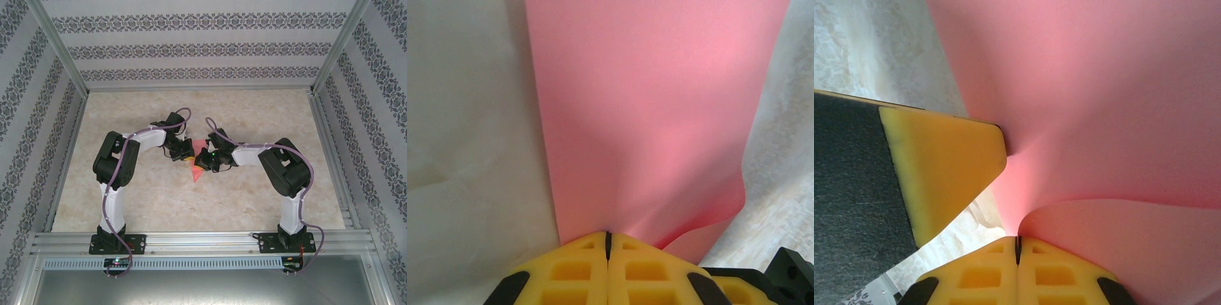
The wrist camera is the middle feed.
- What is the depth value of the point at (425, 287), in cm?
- 6.4cm
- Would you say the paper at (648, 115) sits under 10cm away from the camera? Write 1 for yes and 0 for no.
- 1
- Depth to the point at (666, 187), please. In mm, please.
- 99mm
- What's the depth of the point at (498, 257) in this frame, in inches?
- 2.8in
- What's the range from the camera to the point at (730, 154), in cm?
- 11.7cm
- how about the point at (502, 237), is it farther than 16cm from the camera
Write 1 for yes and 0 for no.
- 0
